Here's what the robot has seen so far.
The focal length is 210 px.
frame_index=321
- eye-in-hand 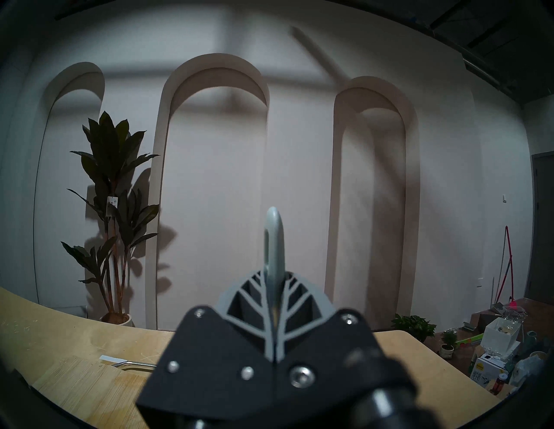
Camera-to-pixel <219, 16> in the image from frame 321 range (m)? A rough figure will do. 1.5m
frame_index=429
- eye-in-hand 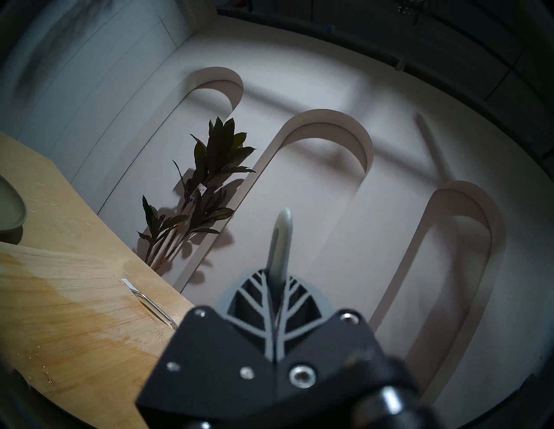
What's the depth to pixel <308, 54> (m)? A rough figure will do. 1.9m
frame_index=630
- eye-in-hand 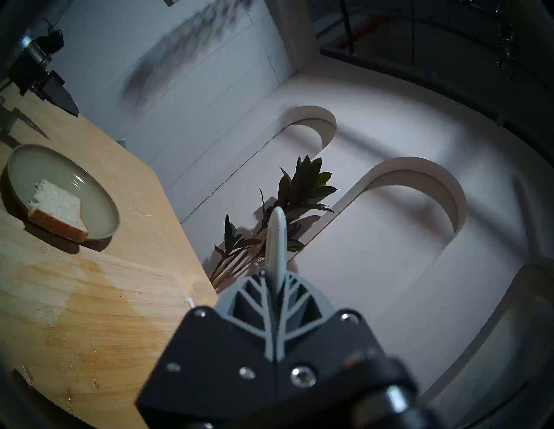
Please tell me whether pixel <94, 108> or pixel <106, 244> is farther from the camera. pixel <94, 108>
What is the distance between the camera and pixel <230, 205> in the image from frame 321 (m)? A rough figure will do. 1.7m
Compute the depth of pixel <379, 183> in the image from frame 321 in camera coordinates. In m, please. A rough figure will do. 1.8m
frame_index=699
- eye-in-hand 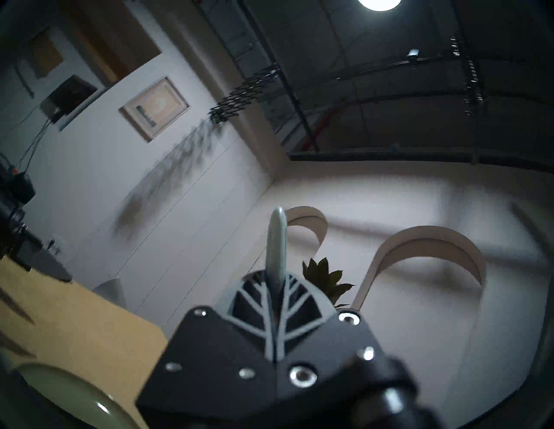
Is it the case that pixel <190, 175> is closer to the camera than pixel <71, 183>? nope
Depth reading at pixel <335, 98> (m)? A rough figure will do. 3.8m
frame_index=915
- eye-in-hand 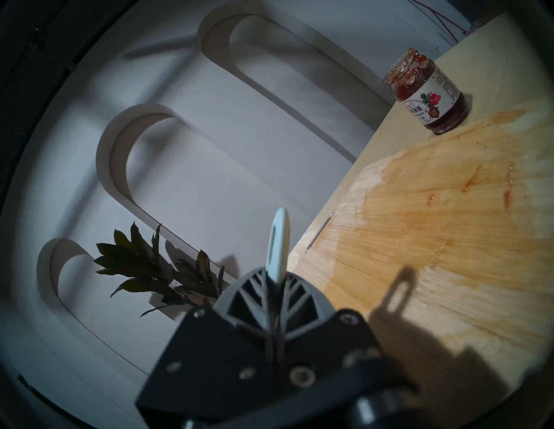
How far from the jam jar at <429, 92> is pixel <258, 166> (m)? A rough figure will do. 1.4m
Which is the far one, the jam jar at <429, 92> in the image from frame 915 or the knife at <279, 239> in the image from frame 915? the jam jar
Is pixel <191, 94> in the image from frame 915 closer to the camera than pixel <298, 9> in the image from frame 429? yep
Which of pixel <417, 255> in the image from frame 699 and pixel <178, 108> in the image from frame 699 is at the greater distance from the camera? pixel <178, 108> in the image from frame 699
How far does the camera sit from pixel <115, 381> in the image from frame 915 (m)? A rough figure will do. 1.5m
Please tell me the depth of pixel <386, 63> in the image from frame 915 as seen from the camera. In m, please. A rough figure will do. 1.6m
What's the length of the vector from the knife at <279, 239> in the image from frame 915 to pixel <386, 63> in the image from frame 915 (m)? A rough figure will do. 2.3m
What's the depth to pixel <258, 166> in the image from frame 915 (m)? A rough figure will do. 1.6m
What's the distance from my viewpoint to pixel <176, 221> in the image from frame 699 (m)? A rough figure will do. 2.2m
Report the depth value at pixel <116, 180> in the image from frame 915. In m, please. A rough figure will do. 1.6m
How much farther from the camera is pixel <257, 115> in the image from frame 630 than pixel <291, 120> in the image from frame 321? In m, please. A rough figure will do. 1.0m
